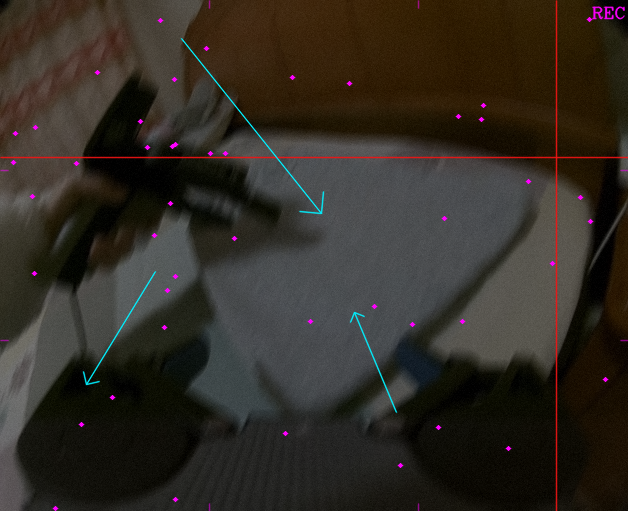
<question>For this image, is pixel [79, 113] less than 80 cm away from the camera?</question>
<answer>No</answer>
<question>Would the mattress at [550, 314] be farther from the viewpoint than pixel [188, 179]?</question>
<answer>No</answer>
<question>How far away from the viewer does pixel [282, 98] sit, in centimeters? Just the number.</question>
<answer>62.7</answer>
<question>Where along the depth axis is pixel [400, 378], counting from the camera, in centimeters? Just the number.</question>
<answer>14.7</answer>
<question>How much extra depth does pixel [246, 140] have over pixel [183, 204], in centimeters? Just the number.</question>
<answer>49.5</answer>
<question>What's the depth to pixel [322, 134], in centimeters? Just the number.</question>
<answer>55.8</answer>
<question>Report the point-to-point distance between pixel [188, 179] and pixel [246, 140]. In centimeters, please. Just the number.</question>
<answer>64.0</answer>
